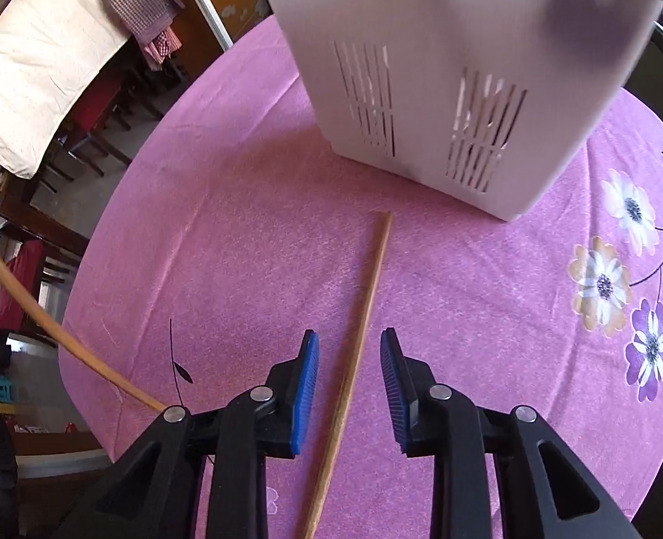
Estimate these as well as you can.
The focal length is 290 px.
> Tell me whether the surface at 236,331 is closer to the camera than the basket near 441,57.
No.
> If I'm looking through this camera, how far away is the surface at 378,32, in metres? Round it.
It's about 0.08 m away.
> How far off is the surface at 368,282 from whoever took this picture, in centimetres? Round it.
Approximately 16 cm.
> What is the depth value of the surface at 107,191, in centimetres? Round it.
About 141 cm.
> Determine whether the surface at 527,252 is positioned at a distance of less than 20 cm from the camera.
Yes.
